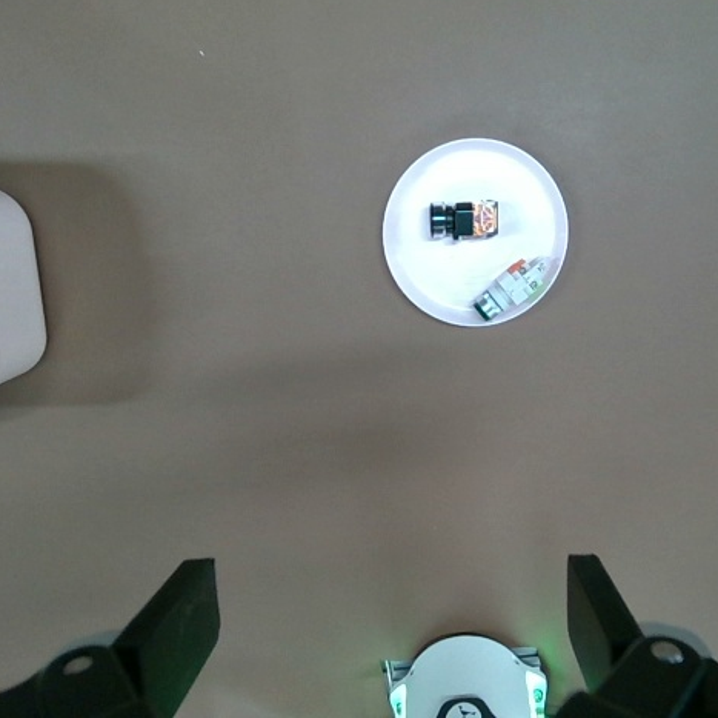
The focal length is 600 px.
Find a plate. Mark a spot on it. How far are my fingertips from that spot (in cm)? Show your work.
Where the fingertips would meet: at (391, 568), depth ≈ 16.4 cm
Plate: at (443, 272), depth ≈ 61.3 cm
Forward = object depth − fingertip depth = 61.3 − 16.4 = 44.9 cm
Right of the fingertips ≈ 2.4 cm
Down from the fingertips ≈ -14.1 cm
Distance = √(forward² + right² + down²) = √(44.9² + 2.4² + (-14.1)²) = 47.1 cm
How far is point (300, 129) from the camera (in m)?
0.592
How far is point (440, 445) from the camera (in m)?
0.656
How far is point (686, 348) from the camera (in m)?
0.628
